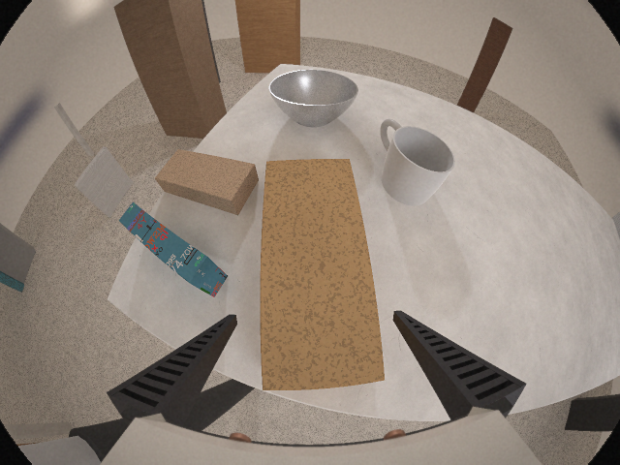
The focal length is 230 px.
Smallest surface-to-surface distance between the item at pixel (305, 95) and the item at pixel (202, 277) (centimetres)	20.5
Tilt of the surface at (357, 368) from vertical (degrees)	90
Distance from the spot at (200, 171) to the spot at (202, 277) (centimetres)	13.3
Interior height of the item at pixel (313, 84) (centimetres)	5.5
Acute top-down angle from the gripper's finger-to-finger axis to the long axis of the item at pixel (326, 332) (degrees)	88
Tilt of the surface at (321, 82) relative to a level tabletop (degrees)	64
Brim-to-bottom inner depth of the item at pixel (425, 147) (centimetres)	6.1
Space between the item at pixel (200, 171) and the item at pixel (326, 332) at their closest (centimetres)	1.7
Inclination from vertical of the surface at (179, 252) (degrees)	90
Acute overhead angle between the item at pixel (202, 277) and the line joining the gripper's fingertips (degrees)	28
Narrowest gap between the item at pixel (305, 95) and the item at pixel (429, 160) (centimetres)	5.0
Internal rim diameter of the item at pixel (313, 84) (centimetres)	12.6
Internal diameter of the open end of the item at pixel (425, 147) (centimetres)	7.2
